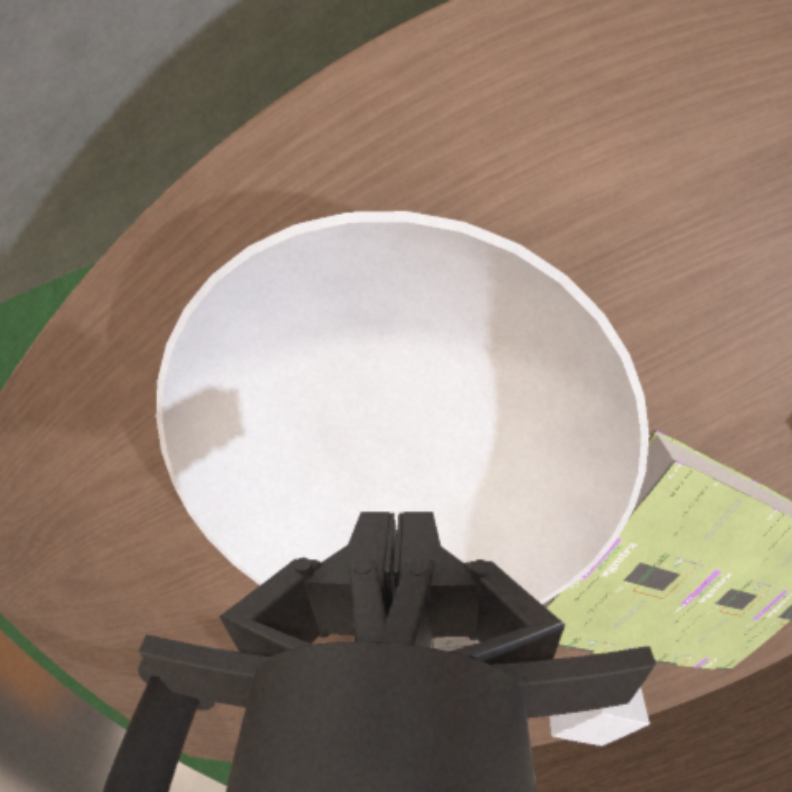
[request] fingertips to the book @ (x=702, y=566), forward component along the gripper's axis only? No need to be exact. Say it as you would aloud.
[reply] five centimetres
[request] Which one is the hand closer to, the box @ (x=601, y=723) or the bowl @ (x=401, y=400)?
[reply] the bowl
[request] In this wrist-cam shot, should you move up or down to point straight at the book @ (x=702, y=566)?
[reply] down
